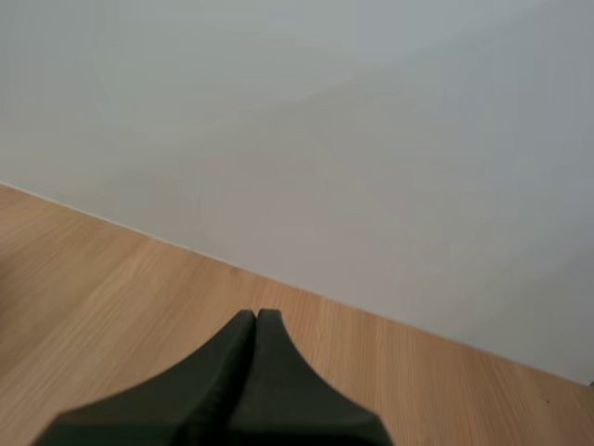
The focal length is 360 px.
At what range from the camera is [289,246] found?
49.3 centimetres

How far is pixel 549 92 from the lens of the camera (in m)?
0.342

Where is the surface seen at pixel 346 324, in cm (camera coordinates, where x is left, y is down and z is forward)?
(-6.5, 13.4, 49.1)

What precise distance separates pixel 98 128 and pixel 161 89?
0.364 feet

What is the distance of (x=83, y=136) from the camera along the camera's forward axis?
0.467m

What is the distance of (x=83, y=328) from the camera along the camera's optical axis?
1.254 feet

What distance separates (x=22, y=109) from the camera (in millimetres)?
463

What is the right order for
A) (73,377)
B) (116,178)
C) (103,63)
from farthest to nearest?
1. (116,178)
2. (103,63)
3. (73,377)

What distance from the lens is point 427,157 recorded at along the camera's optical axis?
1.297ft

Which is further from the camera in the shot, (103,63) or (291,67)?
(103,63)

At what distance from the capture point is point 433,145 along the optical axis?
387 millimetres

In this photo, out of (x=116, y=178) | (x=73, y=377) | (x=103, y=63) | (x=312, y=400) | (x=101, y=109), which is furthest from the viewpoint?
(x=116, y=178)

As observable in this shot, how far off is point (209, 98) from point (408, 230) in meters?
0.285

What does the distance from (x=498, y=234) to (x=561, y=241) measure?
69 millimetres

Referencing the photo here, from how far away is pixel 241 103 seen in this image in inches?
15.90

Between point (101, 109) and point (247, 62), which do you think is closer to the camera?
point (247, 62)

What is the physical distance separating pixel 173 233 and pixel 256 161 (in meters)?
0.181

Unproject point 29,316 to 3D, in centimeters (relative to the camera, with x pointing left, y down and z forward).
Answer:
(28.5, 9.5, 37.6)

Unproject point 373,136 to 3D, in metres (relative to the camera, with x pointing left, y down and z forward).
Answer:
(-0.082, -0.099, 0.395)

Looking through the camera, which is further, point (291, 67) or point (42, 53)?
point (42, 53)

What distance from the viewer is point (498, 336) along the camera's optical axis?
50.4 cm

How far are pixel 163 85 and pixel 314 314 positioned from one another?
0.341m

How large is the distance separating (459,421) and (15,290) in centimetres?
52.6
